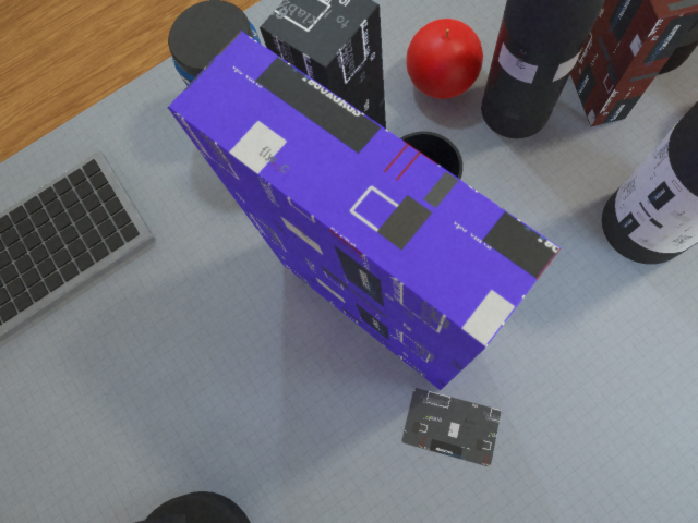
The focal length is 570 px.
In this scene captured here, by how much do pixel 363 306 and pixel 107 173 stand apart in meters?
0.38

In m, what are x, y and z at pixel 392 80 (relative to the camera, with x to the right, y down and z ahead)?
(0.050, -0.211, 0.662)

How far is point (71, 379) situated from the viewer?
59.7 centimetres

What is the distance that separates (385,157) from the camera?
288 millimetres

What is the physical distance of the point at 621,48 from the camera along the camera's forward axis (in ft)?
1.72

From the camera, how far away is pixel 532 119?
59.0 centimetres

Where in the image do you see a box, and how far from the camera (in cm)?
(361, 210), 28.1 cm

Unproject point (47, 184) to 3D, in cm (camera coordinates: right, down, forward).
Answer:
(-34.3, -8.7, 64.9)

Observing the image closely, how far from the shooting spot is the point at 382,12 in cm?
69.0

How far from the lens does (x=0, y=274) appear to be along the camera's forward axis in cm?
61.9

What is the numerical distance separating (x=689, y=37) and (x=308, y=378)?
527 mm

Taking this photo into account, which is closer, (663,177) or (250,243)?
(663,177)

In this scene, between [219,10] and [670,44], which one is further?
[219,10]

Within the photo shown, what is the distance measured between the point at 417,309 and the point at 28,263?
0.50 meters

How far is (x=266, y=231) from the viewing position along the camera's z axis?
1.518ft

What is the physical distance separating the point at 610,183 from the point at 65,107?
1.58m

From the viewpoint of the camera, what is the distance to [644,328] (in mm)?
560

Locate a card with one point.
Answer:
(452, 426)

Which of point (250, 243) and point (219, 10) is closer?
point (219, 10)
